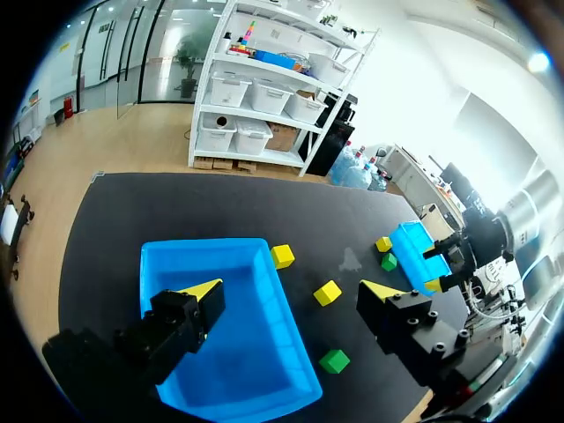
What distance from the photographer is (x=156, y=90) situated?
1.807 meters

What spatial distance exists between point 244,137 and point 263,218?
1.233 metres

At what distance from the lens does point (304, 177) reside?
1.928 meters

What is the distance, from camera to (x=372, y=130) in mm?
2479

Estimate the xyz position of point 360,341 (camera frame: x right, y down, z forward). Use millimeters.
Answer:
(128, 230, 263)

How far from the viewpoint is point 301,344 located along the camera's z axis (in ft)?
0.590

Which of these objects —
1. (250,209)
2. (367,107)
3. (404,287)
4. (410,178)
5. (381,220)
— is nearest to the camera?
(250,209)

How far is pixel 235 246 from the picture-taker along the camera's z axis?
0.765ft

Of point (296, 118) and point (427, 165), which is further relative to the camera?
point (427, 165)

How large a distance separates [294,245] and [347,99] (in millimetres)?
1744

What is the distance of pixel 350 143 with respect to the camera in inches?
80.24

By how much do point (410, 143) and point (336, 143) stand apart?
2155 millimetres

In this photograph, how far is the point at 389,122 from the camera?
7.926 ft

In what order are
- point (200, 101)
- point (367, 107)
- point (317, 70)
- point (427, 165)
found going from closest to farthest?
1. point (200, 101)
2. point (317, 70)
3. point (367, 107)
4. point (427, 165)

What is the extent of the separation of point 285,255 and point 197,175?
0.262 m

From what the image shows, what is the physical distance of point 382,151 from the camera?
8.496 ft

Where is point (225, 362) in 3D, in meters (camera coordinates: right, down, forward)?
(-0.086, 0.194, 0.176)

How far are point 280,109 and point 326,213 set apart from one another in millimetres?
1191

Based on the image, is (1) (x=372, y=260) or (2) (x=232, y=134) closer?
(1) (x=372, y=260)

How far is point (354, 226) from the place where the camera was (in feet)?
1.572

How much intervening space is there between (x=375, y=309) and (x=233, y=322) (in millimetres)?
213

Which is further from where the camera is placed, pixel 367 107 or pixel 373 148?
pixel 373 148

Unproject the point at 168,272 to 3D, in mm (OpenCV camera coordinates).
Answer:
(-180, 85, 222)
